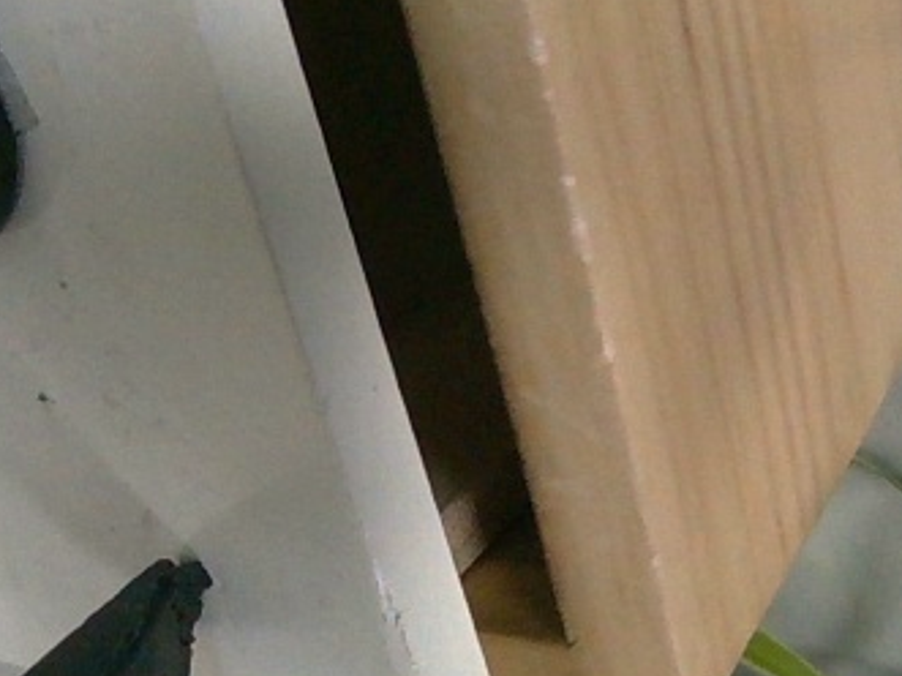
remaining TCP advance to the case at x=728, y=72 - 3.6 centimeters
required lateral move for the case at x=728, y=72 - right
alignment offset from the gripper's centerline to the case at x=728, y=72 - 1.5 centimeters to the right, then 3.6 centimeters up
